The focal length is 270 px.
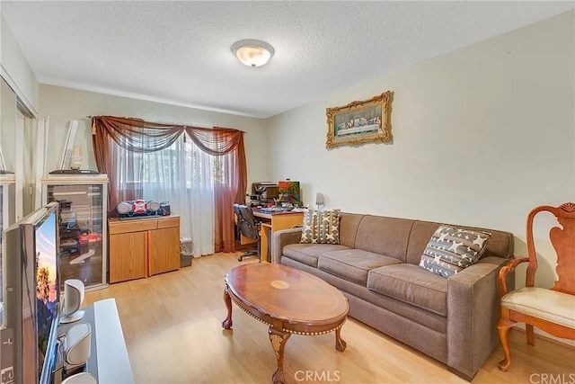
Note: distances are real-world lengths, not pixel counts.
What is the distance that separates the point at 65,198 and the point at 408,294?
11.7 ft

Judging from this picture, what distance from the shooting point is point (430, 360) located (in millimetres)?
1873

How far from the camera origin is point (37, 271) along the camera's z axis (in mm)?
770

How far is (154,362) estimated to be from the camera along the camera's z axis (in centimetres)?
184

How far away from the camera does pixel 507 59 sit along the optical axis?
7.27ft

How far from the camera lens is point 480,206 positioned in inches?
93.7

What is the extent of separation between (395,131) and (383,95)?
1.43 ft

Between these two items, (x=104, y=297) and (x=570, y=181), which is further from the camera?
(x=104, y=297)

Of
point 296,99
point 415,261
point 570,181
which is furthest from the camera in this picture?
point 296,99

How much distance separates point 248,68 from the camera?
2836 millimetres

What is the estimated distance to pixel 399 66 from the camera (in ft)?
9.30

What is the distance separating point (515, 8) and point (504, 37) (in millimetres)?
379

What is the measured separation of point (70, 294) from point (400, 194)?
288cm

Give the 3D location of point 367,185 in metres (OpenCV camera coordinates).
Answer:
(0.98, -0.08, 3.35)

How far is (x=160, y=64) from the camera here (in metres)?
2.71

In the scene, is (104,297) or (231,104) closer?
(104,297)

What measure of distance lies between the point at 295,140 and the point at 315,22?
8.11ft

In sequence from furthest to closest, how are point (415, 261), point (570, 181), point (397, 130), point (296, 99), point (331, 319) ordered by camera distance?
point (296, 99) > point (397, 130) > point (415, 261) > point (570, 181) > point (331, 319)

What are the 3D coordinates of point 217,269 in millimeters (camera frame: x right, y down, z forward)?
(-962, 1068, 3756)

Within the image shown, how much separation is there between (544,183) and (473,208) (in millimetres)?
513

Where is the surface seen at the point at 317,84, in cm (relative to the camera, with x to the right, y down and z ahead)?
(37, -132, 336)

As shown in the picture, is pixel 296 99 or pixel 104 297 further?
pixel 296 99

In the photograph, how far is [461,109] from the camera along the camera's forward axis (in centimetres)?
249
